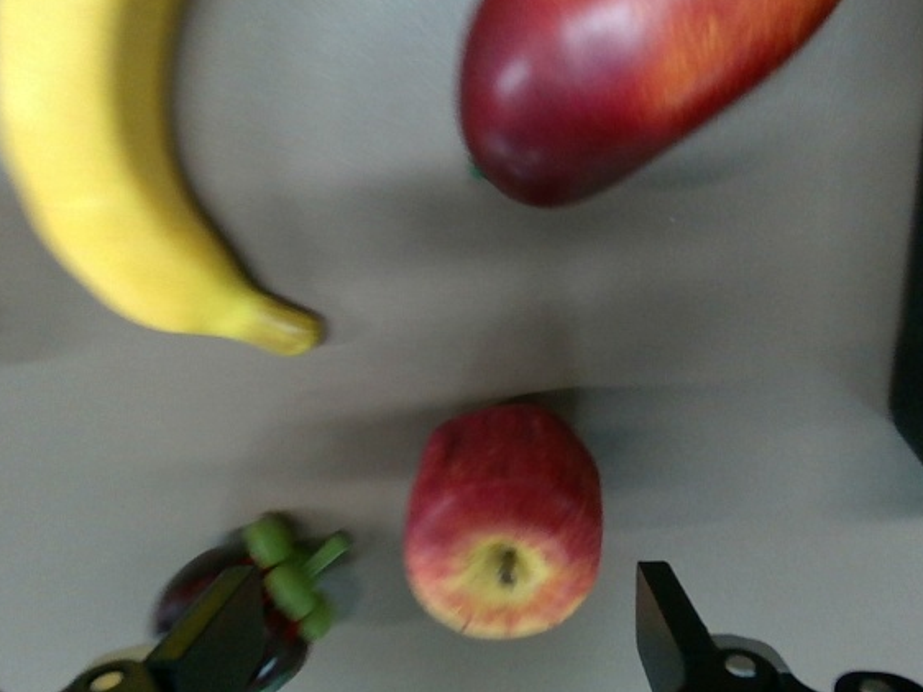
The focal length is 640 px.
> Relative to the banana, is the apple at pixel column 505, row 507 on the left or the right in the image?
right
> Up or down in the image: which way must the apple move to reach the banana?
up
> Quick check: if the gripper pushes 1 cm straight ahead, do the fingertips go beyond the apple? Return a boolean.
False
